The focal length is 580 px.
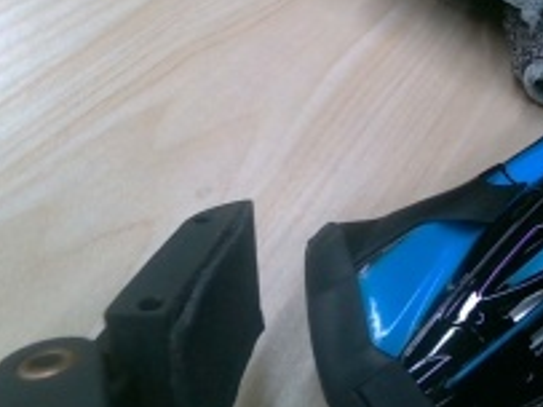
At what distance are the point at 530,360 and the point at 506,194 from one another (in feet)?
0.12

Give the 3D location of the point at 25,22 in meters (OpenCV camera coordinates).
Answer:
(-0.068, -0.051, 0.179)

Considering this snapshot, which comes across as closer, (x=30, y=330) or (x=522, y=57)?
(x=30, y=330)

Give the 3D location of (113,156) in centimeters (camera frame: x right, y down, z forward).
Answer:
(-3.8, -1.2, 15.3)

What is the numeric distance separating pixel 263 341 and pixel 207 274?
0.169ft

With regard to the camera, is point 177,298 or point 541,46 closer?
point 177,298

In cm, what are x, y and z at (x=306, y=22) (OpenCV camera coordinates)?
(1.2, -5.7, 18.6)

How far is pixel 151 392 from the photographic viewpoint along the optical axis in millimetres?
71

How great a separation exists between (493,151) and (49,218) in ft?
0.38

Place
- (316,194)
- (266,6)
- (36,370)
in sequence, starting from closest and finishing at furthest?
1. (36,370)
2. (316,194)
3. (266,6)

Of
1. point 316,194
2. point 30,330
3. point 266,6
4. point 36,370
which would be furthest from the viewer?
point 266,6

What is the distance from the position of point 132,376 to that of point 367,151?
101 mm

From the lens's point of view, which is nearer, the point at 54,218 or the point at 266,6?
the point at 54,218

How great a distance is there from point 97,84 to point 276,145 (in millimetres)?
52

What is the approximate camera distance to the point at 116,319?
70mm

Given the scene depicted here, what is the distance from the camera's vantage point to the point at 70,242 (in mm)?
140

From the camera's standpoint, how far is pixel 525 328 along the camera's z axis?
0.291 feet

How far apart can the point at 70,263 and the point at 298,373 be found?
0.06m

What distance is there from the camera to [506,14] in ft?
0.59

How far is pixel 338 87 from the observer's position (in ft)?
0.56

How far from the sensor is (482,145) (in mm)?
159

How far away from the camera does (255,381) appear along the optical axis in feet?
0.40

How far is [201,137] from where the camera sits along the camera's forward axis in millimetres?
157
